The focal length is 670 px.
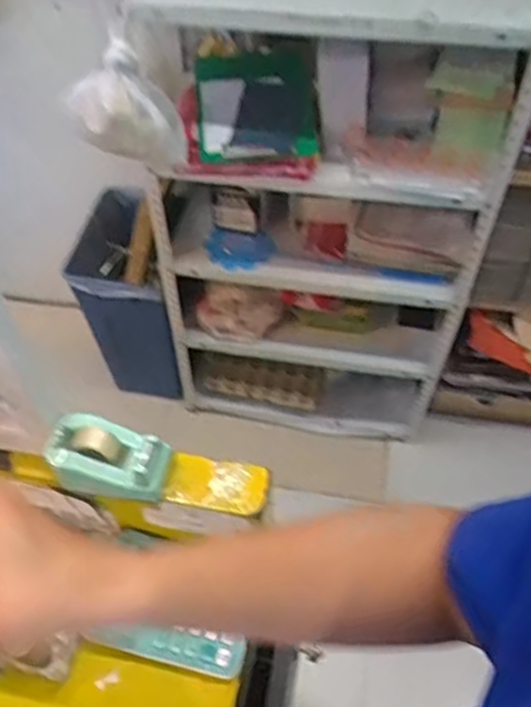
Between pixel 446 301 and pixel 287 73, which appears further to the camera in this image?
pixel 446 301

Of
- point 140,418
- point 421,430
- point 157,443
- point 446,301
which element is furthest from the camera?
point 140,418

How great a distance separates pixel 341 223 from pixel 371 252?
79mm

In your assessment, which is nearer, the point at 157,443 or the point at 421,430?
the point at 157,443

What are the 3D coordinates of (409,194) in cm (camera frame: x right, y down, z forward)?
(23.2, -25.6, 109.6)

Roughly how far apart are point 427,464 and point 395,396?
0.190 meters

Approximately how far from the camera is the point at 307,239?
1298 mm

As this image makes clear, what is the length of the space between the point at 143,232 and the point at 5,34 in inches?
18.10

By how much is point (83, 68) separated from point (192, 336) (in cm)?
58.4

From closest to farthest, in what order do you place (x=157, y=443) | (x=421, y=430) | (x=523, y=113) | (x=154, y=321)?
(x=157, y=443) → (x=523, y=113) → (x=154, y=321) → (x=421, y=430)

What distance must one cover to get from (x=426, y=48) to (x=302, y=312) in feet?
2.073

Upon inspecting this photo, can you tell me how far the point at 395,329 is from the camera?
146.6cm

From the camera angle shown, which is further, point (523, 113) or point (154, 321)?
point (154, 321)

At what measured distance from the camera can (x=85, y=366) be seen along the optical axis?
76.49 inches

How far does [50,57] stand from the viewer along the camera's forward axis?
1.278 meters

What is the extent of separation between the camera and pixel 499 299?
55.55 inches

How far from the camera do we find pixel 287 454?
5.833 ft

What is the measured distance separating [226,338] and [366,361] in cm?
32.3

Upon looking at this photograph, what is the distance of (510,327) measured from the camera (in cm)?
144.8

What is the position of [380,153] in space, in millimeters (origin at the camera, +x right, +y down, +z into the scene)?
(184, -322, 1092)

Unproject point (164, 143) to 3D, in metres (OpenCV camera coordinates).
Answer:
(-0.146, -0.305, 0.973)

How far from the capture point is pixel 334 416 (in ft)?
5.668

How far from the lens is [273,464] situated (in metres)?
1.805
